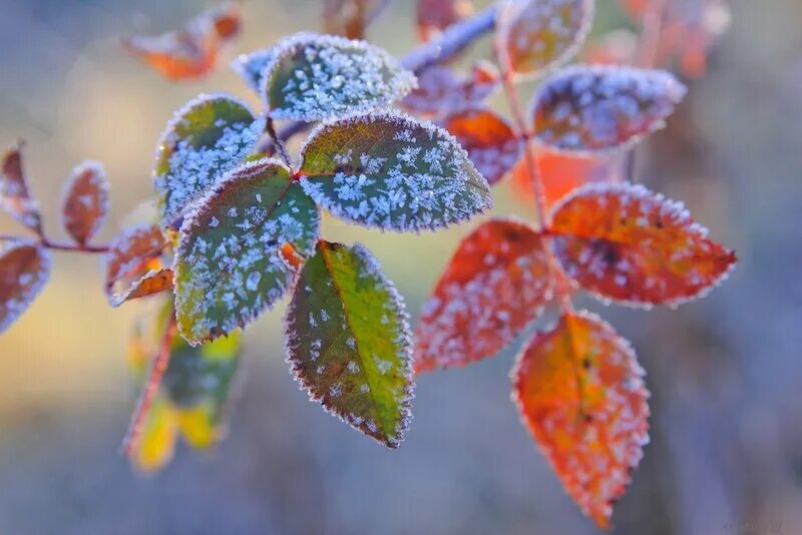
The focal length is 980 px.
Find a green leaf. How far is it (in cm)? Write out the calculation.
Location: (352, 342)
Edges: (322, 241), (388, 446)
Size in pixels = sqrt((388 - 322)^2 + (446 - 241)^2) = 215 px
Real size: about 3.0 cm
Depth = focal length * real size / size in pixels = 980 * 3.0 / 215 = 13.7 cm
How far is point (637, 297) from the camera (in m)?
0.174
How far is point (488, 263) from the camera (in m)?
0.183
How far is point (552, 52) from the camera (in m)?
0.203
